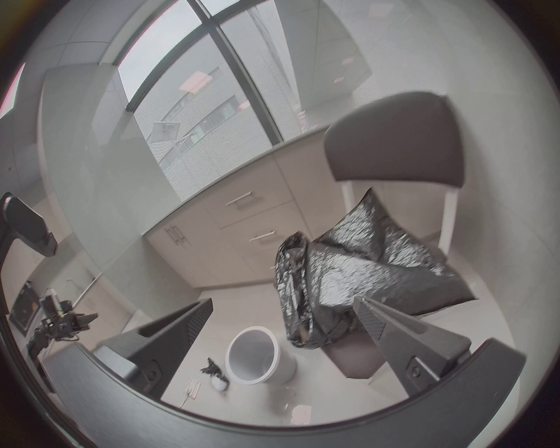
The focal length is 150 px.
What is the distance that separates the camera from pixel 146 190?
1074 mm

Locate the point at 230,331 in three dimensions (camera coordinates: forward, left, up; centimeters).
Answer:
(83.5, 32.6, -70.0)

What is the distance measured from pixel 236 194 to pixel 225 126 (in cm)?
72.4

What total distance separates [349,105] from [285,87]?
16.68 inches

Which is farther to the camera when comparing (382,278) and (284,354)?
(284,354)

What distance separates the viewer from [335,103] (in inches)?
29.97

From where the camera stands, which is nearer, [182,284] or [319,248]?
[319,248]

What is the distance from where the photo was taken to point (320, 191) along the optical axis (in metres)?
0.615

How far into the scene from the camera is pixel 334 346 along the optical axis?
0.223 m

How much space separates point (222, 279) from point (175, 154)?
1215 millimetres

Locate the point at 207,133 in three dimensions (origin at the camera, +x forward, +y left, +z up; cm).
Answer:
(103.9, 58.9, 73.5)

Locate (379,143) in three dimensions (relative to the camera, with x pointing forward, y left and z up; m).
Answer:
(0.292, -0.234, 0.190)

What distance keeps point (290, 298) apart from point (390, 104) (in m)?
0.485

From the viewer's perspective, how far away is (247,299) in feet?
3.378

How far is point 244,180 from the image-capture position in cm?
63.7

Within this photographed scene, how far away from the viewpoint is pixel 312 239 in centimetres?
75.0

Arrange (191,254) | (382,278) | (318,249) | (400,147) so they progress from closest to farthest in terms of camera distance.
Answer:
(382,278)
(400,147)
(318,249)
(191,254)

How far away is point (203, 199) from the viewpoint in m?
0.719

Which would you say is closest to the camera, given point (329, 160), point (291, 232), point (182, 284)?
point (329, 160)

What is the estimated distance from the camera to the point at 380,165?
1.056 ft

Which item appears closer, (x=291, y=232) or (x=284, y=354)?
(x=284, y=354)

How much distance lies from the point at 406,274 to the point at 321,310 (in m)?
0.157

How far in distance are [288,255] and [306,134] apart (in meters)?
0.431
